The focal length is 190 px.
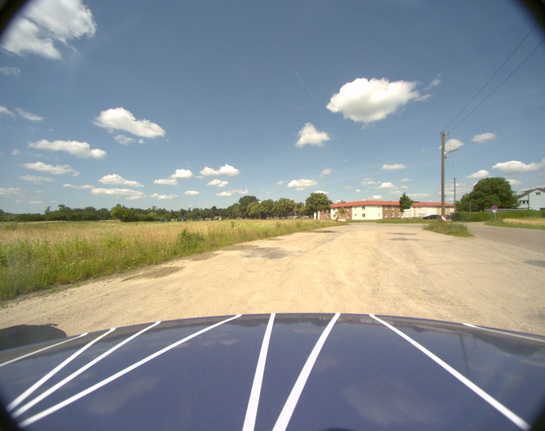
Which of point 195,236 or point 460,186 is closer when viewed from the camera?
point 195,236

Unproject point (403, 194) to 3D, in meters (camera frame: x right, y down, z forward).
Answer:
(28.46, -4.96, 41.93)

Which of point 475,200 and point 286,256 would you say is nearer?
point 286,256

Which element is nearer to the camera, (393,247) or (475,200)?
(393,247)

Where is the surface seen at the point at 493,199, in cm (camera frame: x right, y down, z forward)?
(8092, -654, 7047)

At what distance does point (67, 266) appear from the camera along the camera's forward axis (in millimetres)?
5758

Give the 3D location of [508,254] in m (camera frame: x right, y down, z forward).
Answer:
(8.92, 1.42, 7.26)

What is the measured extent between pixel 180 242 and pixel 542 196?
114559mm

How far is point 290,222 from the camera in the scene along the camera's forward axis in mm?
20987

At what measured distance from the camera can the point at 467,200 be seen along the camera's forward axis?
7875 centimetres

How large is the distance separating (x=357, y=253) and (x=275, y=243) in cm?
524

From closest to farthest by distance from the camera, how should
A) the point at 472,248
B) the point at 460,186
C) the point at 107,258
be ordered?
the point at 107,258 < the point at 472,248 < the point at 460,186

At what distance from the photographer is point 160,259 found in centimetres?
739

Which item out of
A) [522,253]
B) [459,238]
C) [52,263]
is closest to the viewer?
[52,263]

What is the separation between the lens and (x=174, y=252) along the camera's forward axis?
27.2 feet

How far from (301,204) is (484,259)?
67512 mm

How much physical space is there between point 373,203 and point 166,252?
2881 inches

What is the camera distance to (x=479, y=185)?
73.3 metres

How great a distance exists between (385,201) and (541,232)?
67235mm

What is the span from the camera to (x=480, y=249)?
8629 mm

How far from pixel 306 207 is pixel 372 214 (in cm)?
2395

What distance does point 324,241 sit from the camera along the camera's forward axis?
13041 mm

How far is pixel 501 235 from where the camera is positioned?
39.7 ft
